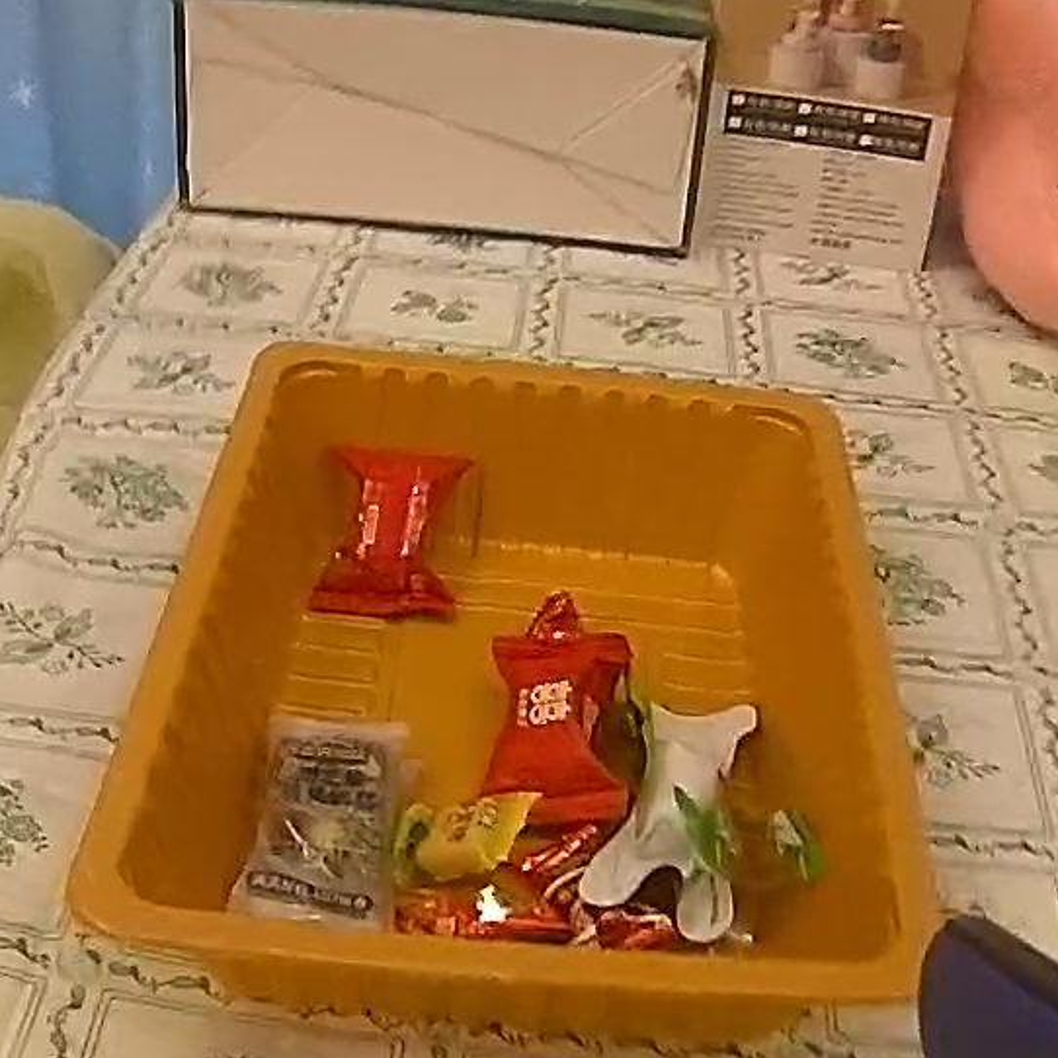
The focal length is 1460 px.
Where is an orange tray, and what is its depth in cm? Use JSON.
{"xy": [848, 594], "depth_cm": 44.4}
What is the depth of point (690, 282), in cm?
72.8
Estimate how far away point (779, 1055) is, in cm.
38.3
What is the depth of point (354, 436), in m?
0.538
